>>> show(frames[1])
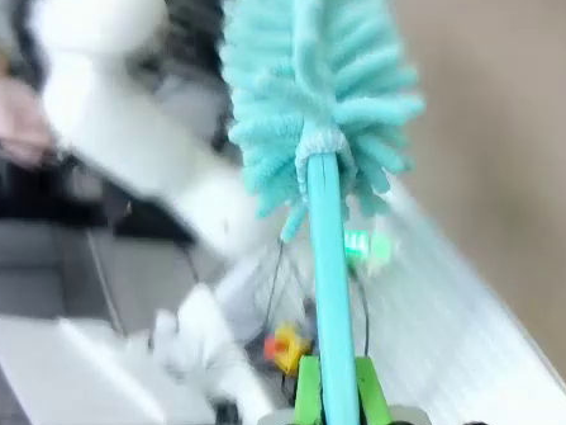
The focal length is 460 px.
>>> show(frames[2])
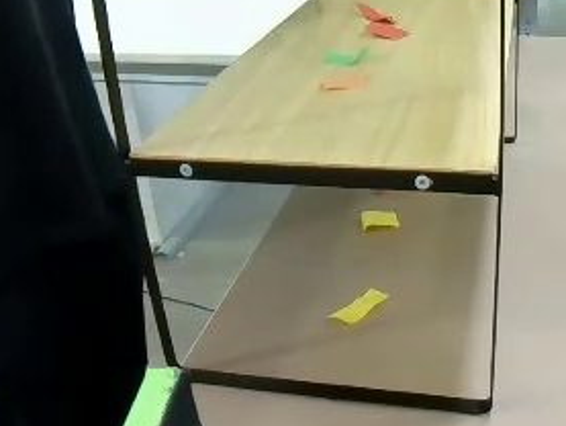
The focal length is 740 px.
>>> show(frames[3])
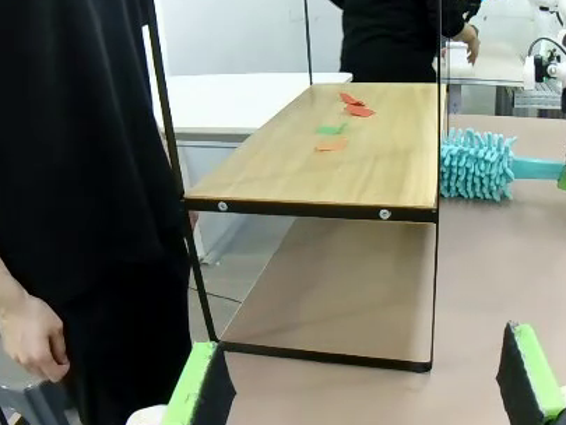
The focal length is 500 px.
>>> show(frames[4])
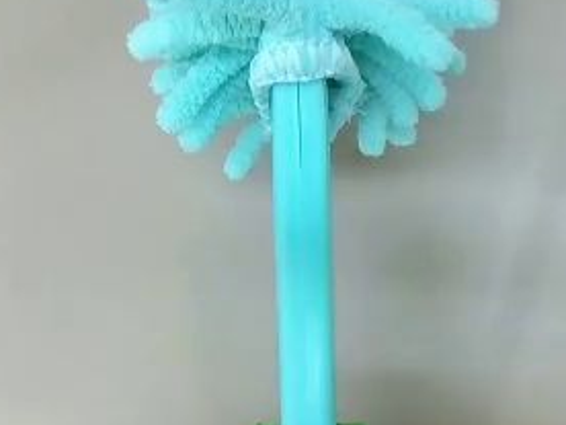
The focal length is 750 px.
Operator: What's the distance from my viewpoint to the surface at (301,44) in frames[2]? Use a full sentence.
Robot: From where the picture was taken, the surface at (301,44) in frames[2] is about 21.5 inches away.
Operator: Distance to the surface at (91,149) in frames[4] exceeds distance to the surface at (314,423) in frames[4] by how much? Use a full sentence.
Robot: With the surface at (314,423) in frames[4] set to zero depth, the surface at (91,149) in frames[4] sits at 6.6 inches.
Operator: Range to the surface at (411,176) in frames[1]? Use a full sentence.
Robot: The camera is separated from the surface at (411,176) in frames[1] by 28.1 inches.
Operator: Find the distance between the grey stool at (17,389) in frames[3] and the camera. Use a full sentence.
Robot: The camera is separated from the grey stool at (17,389) in frames[3] by 40.0 inches.
